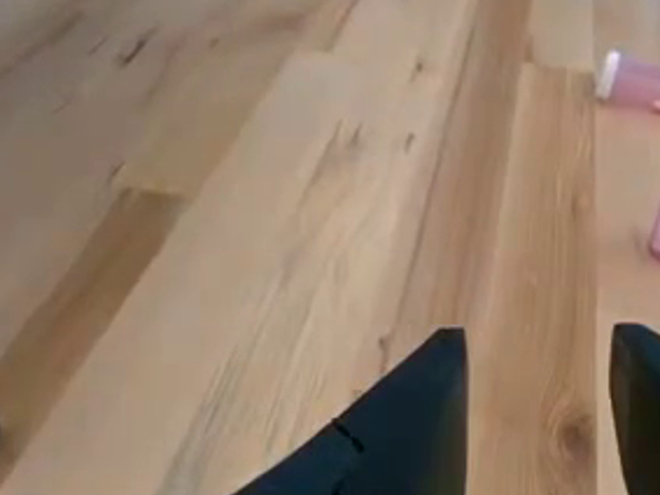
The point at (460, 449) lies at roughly 89mm from the camera.
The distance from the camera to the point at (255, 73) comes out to 424mm.
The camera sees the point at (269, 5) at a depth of 489mm.
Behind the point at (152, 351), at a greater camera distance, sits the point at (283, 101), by 125mm.
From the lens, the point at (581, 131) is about 386mm away.
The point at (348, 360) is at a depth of 272mm.
